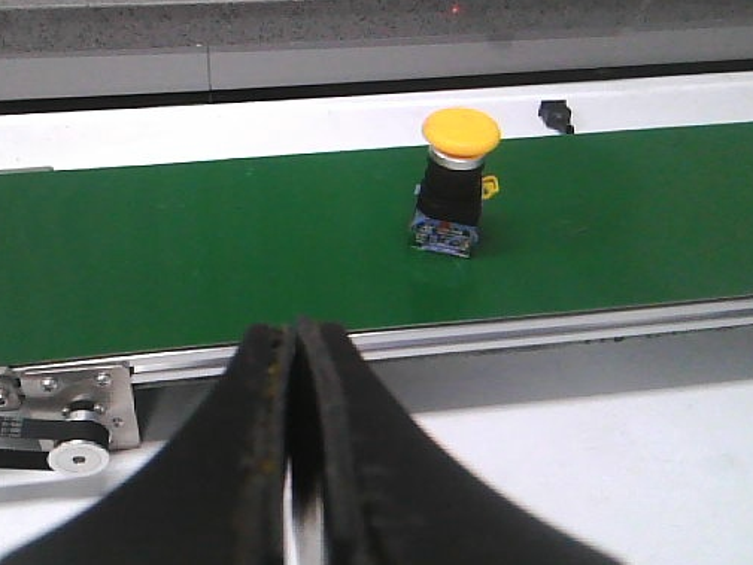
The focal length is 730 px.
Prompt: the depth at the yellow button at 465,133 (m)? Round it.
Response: I'd say 0.36 m.

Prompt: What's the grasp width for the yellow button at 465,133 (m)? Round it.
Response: About 0.04 m.

